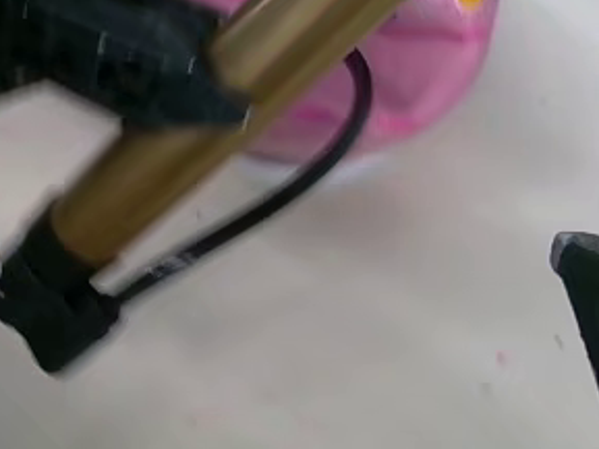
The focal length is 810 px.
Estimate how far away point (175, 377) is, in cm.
33.3
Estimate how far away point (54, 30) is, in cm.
22.2
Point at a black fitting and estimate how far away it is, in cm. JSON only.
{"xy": [46, 298], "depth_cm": 26.0}
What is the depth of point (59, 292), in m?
0.260
